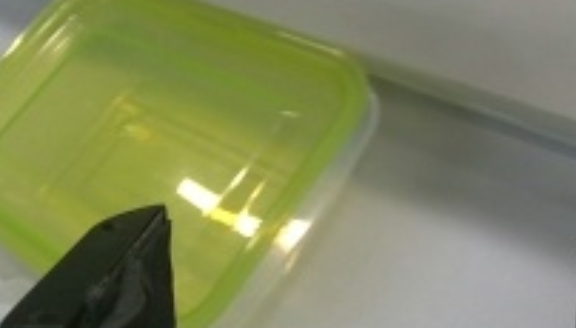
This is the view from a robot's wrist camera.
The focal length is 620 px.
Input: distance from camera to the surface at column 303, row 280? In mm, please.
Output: 219 mm
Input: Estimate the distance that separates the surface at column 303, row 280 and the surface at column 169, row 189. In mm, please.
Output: 68 mm
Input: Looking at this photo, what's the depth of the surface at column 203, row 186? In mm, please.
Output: 243 mm
